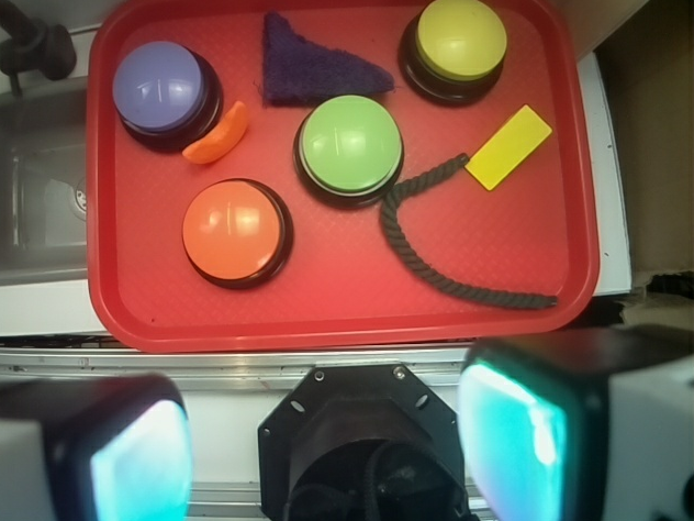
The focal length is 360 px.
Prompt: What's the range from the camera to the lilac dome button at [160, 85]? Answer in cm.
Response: Approximately 25.9 cm

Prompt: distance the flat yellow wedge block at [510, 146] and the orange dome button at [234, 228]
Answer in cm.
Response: Approximately 22.4 cm

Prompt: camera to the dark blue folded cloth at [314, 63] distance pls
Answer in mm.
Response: Approximately 275 mm

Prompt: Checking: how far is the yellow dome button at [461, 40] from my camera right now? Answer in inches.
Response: Approximately 10.6 in

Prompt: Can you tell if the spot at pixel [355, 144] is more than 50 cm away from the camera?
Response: No

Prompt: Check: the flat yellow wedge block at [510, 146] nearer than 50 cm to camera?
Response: Yes

